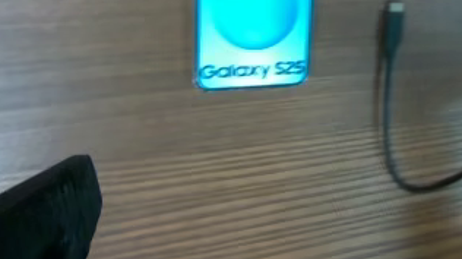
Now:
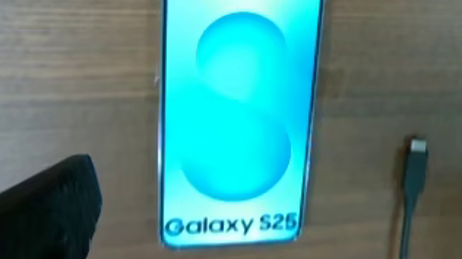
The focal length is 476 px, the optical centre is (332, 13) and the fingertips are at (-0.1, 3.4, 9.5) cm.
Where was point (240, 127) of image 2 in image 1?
out of view
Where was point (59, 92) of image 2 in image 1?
out of view
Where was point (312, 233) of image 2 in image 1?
[314, 80]
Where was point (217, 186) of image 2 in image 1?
[241, 37]
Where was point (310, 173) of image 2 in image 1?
[312, 28]
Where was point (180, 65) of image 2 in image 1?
out of view
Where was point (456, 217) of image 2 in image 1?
[426, 70]
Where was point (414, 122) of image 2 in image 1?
out of view
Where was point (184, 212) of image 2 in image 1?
[216, 59]
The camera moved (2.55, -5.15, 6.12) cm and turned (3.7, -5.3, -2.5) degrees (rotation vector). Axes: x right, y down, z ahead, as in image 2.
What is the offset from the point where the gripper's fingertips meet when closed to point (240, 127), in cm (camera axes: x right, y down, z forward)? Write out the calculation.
Match in image 1: out of view, so can't triangulate
Estimated depth ≈ 21.9 cm
Right of the camera = (x - centre x) * depth / focal length = (240 - 332) * 21.9 / 476 = -4.2 cm
Down from the camera = (y - centre y) * depth / focal length = (127 - 13) * 21.9 / 476 = 5.2 cm
Offset = (right, down, depth) - fingertips = (-4.2, 5.2, 21.9) - (-0.1, 3.4, 9.5) = (-4.1, 1.8, 12.4) cm
Is that point where the fingertips would close? no
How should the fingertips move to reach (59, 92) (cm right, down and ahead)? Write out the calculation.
Match in image 1: out of view, so can't triangulate
Estimated depth ≈ 20.4 cm
Right of the camera = (x - centre x) * depth / focal length = (59 - 332) * 20.4 / 476 = -11.7 cm
Down from the camera = (y - centre y) * depth / focal length = (92 - 13) * 20.4 / 476 = 3.4 cm
Offset = (right, down, depth) - fingertips = (-11.7, 3.4, 20.4) - (-0.1, 3.4, 9.5) = (-11.6, 0.0, 10.9) cm
Is that point where the fingertips would close? no
